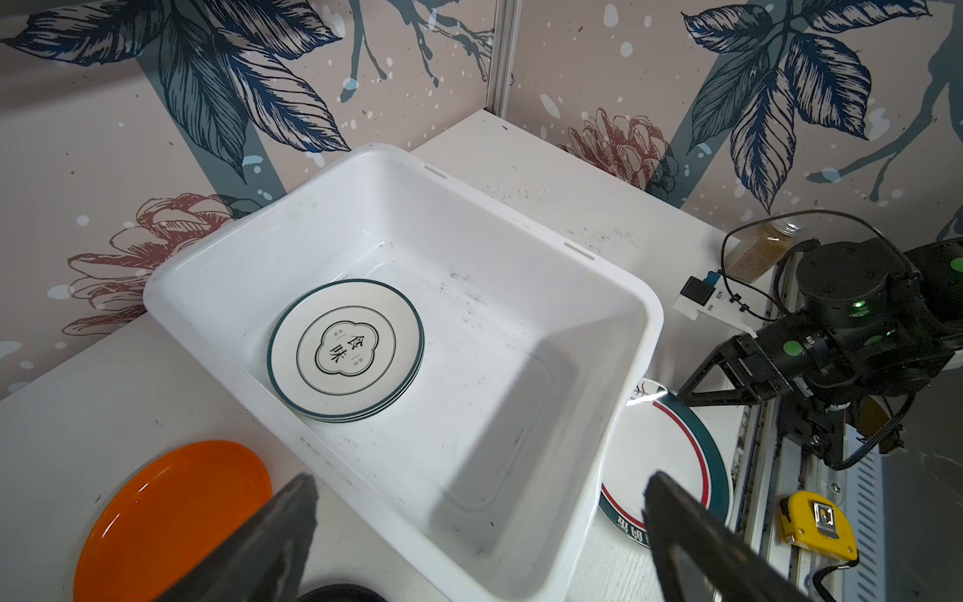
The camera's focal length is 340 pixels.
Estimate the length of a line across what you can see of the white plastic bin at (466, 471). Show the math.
Physical span ≈ 41.8 cm
Edge pixels: (287, 195), (598, 490)
Span in the image = √((598 - 287)² + (490 - 195)²) = 429 px
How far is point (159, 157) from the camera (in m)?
0.40
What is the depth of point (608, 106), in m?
0.72
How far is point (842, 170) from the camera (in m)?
0.56
